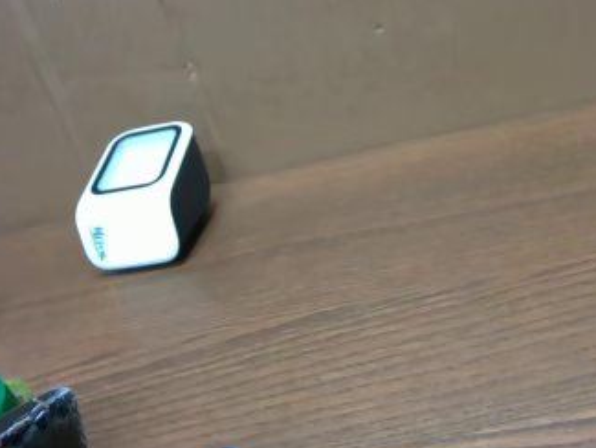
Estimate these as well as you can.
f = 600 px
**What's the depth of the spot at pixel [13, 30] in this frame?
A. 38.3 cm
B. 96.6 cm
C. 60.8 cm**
C

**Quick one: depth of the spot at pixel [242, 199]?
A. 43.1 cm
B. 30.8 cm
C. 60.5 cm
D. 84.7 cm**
C

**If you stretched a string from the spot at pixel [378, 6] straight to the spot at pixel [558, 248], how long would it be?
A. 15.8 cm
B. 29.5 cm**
B

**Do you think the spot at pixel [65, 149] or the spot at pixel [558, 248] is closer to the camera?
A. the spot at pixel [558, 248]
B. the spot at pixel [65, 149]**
A

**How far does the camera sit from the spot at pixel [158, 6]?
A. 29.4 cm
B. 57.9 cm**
B

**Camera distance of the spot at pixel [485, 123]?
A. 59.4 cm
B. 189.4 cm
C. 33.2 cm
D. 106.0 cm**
A

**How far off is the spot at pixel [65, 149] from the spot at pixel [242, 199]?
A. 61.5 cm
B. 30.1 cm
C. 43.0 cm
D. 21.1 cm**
D

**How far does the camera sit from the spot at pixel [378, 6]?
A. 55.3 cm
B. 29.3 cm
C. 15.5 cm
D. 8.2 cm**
A

